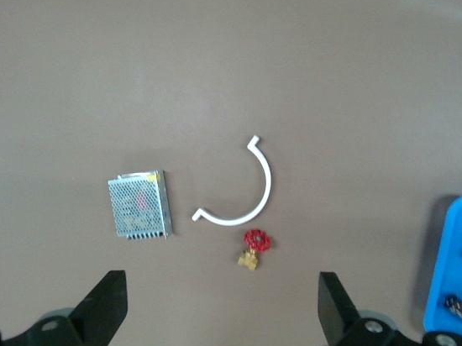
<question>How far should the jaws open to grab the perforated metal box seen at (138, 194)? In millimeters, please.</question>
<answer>That'd be about 107 millimeters.</answer>
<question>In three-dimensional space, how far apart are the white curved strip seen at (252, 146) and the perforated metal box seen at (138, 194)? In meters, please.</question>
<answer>About 0.235 meters apart.</answer>
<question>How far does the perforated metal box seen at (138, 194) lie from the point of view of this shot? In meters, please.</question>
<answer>0.617 meters.</answer>
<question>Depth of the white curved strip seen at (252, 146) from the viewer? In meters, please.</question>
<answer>Maybe 0.595 meters.</answer>
